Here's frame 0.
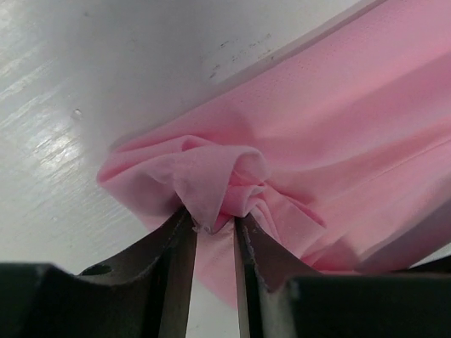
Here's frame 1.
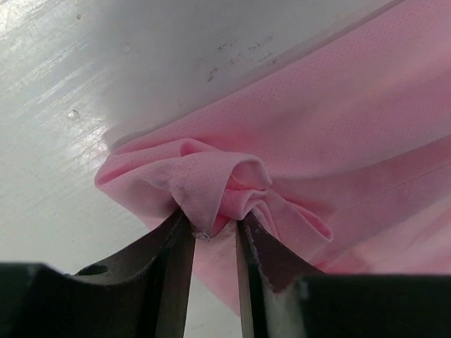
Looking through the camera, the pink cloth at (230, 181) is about fourteen centimetres away.
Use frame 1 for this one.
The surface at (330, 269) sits twenty centimetres from the camera.
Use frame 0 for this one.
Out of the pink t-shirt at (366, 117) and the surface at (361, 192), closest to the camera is the pink t-shirt at (366, 117).
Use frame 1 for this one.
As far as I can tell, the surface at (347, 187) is sixteen centimetres from the camera.
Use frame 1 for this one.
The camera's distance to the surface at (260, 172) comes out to fourteen centimetres.
